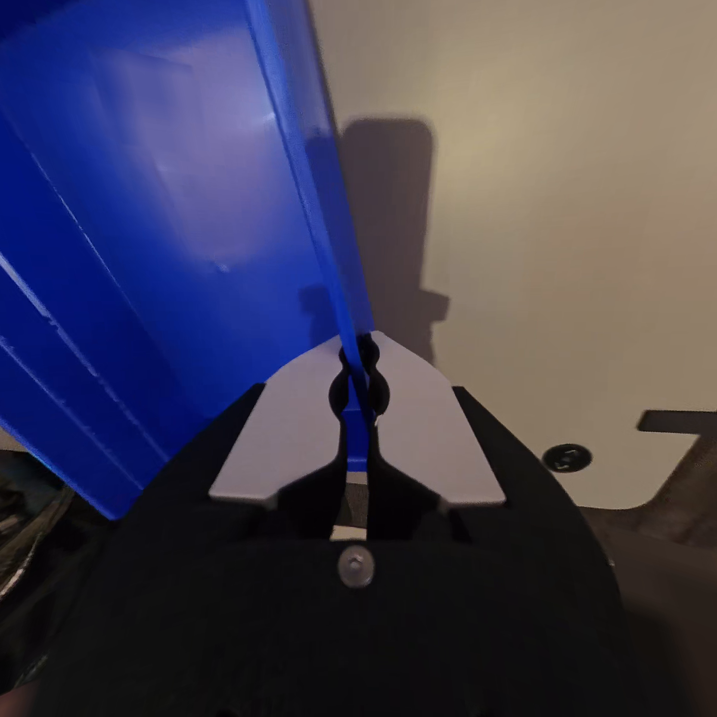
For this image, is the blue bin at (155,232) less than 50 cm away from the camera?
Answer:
Yep.
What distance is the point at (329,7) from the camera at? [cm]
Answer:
12.9 cm.
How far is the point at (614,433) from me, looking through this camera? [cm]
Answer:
22.4 cm.
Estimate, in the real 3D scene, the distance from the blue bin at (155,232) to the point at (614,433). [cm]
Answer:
35.2 cm.
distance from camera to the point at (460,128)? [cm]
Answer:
14.2 cm.
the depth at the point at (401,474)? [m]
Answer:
0.068 m.
